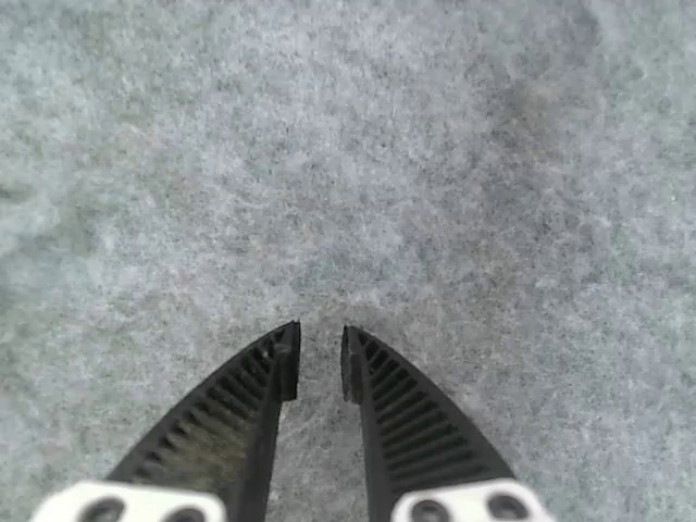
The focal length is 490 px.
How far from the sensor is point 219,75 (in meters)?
0.14

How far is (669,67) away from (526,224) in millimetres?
71

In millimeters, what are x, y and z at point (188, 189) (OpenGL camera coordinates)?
(-45, 19, -132)

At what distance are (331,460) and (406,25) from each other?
4.93 inches

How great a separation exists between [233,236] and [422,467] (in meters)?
0.08

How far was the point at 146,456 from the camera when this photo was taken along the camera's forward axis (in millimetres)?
83

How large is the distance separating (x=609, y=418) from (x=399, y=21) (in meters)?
0.13

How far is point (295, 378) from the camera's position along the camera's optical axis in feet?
0.38

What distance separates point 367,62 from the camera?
14.2 cm

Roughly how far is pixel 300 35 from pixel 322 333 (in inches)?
3.32

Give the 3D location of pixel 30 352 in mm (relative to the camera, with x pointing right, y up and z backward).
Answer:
(-82, -23, -124)

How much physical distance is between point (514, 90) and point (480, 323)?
0.07m

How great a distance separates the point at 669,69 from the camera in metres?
0.15

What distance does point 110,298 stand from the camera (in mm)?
128

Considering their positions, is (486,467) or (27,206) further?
(27,206)

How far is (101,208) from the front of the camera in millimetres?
129

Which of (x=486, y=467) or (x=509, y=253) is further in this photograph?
(x=509, y=253)

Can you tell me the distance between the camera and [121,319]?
12.8 centimetres

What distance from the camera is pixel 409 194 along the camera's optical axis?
14.1cm

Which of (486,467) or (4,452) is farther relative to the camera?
(4,452)

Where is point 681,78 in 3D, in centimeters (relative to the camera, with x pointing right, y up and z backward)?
(10.3, 5.8, -15.5)
